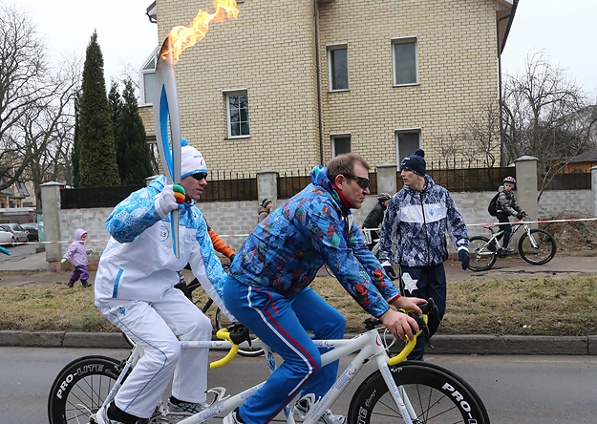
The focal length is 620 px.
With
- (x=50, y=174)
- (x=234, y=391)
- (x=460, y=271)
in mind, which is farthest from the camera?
(x=50, y=174)

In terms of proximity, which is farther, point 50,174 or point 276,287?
point 50,174

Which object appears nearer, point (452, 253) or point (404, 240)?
point (404, 240)

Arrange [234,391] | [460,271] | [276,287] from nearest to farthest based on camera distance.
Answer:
[276,287]
[234,391]
[460,271]

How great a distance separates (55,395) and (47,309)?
19.4 ft

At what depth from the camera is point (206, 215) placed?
1590 centimetres

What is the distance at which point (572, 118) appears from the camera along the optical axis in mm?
18774

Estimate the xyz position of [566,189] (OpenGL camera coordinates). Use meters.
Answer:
(7.16, 0.60, -16.20)

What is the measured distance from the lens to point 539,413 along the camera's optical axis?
4.55 meters

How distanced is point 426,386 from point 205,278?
159 cm

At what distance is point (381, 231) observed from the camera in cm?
613

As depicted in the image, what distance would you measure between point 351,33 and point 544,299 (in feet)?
44.3

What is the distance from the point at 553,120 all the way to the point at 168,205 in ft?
57.2

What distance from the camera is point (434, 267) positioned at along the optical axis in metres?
5.81

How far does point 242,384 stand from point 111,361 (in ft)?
6.87

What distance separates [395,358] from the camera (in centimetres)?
323

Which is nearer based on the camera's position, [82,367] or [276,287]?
[276,287]

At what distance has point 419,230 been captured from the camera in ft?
18.9

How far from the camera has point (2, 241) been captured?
118 ft

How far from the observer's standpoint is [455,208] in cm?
610

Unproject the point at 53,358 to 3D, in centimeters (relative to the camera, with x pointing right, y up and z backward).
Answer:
(-288, -173, -734)

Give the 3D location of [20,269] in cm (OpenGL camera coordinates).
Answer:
(-765, -160, -1729)

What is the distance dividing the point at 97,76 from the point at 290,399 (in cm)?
1795
